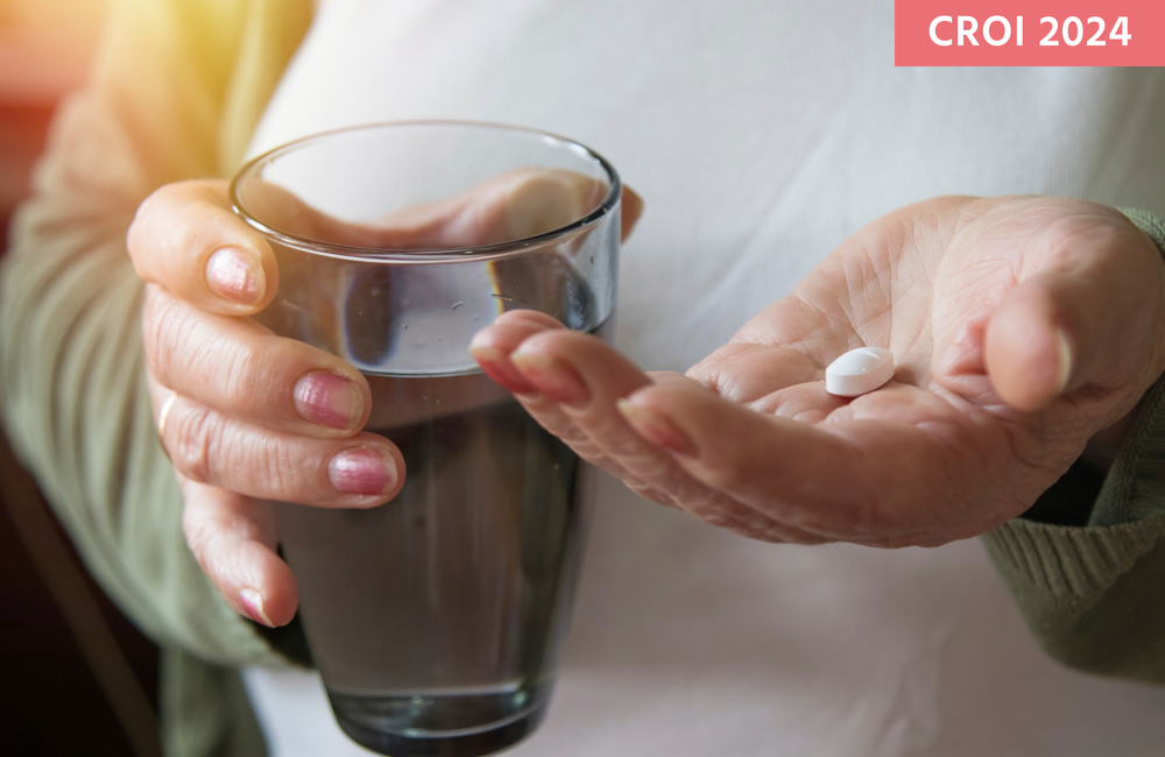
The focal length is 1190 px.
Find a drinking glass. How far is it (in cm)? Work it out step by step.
Position in the image: (468, 448)
Opposite edges: (431, 122), (445, 751)
Size in pixels = √((445 - 431)² + (751 - 122)²) = 629 px
True size ≈ 14.4 cm
Depth = focal length · true size / size in pixels = 1190 · 14.4 / 629 = 27.2 cm
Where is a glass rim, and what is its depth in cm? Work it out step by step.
Position in the image: (435, 252)
Opposite edges: (232, 206), (620, 196)
Size in pixels = √((620 - 232)² + (206 - 196)²) = 388 px
True size ≈ 7.7 cm
Depth = focal length · true size / size in pixels = 1190 · 7.7 / 388 = 23.6 cm
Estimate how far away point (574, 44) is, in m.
0.349
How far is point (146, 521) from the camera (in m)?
0.368
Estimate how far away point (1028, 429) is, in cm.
21.8
